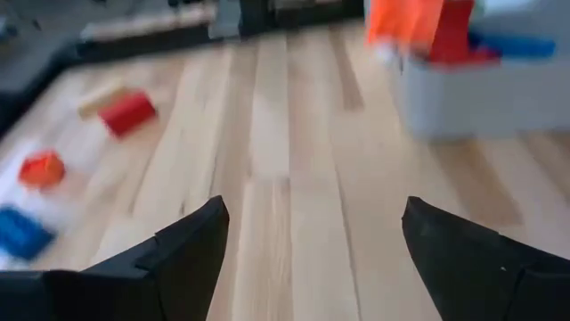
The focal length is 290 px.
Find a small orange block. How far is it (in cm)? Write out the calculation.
Pixel: (42, 170)
Edges: (35, 153), (46, 186)
Apparent size = √((46 − 35)² + (186 − 153)²) = 35 px
Physical size ≈ 4.0 cm
Depth = focal length × physical size ÷ apparent size = 290 × 4.0 ÷ 35 = 33.1 cm
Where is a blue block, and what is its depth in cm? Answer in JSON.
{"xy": [24, 236], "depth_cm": 25.3}
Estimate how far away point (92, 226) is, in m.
0.274
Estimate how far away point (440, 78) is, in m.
0.220
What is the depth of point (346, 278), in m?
0.206
